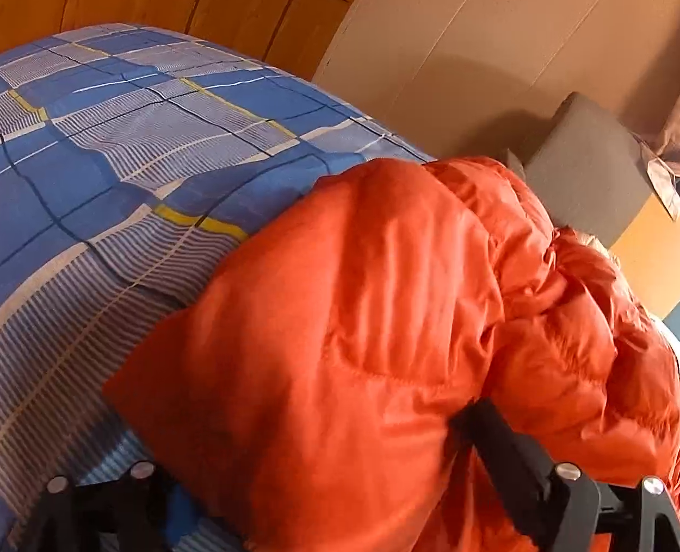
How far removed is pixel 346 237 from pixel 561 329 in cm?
9.8

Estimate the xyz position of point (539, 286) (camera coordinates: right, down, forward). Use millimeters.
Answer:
(89, 3, 131)

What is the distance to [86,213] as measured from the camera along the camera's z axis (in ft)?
0.446

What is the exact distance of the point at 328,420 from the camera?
0.069m

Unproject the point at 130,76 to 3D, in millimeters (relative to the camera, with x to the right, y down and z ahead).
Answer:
(-223, -223, 260)

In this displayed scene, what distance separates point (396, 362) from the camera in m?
0.086

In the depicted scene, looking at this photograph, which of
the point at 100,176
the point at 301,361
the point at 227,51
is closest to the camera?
the point at 301,361

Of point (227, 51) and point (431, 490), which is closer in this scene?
point (431, 490)

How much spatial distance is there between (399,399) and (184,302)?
0.091 metres

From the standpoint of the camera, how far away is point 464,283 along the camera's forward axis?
0.105m

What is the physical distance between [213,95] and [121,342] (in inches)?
10.39

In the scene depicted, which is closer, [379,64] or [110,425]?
[110,425]

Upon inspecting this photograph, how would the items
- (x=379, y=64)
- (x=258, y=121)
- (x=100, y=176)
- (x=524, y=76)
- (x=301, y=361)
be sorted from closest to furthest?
(x=301, y=361) → (x=100, y=176) → (x=258, y=121) → (x=524, y=76) → (x=379, y=64)

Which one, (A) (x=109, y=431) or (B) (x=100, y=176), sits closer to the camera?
(A) (x=109, y=431)

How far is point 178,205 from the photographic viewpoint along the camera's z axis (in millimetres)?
164

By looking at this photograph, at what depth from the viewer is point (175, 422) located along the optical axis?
69mm

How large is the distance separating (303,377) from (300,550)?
0.142ft

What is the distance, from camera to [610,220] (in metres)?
0.770

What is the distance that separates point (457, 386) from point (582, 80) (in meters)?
1.371

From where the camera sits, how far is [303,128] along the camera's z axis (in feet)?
0.932

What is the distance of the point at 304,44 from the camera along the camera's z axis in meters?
1.128

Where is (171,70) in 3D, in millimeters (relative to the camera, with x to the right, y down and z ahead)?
(-190, -240, 294)

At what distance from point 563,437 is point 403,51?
145.1 cm
